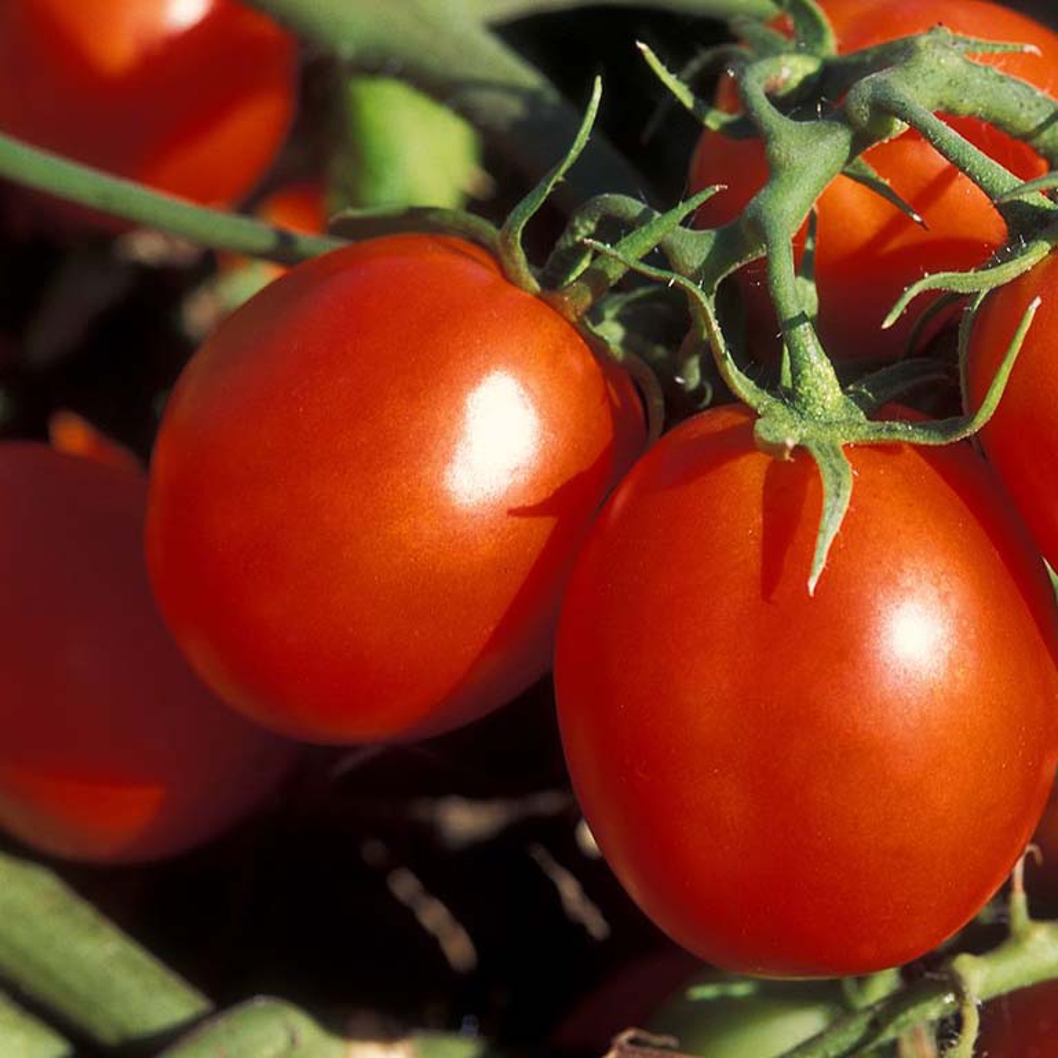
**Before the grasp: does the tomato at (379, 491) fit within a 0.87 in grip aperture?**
No

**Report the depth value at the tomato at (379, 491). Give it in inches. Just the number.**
12

